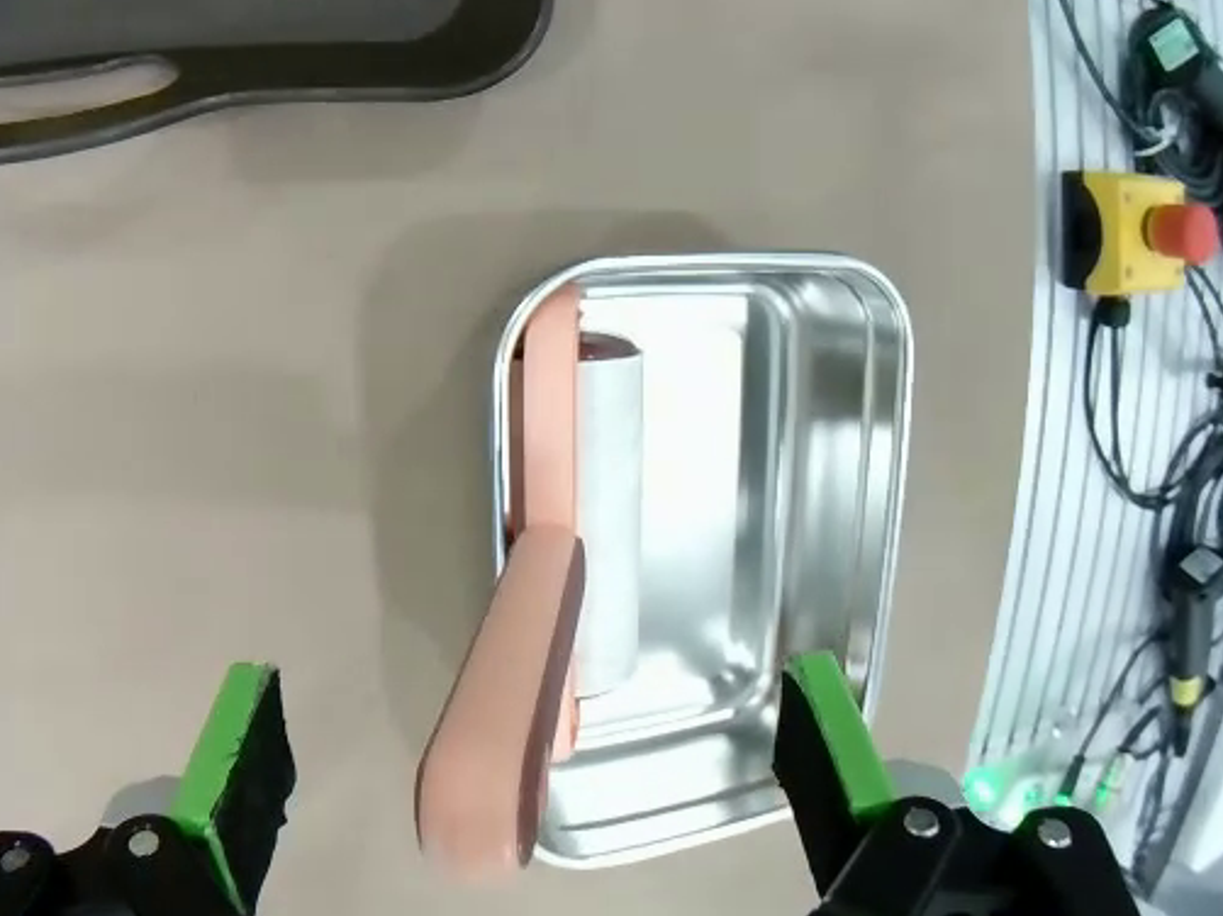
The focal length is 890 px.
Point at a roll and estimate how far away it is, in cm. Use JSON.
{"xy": [610, 361], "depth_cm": 23.1}
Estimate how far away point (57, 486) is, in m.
0.242
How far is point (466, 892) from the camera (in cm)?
31.4
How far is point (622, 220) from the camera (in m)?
0.271
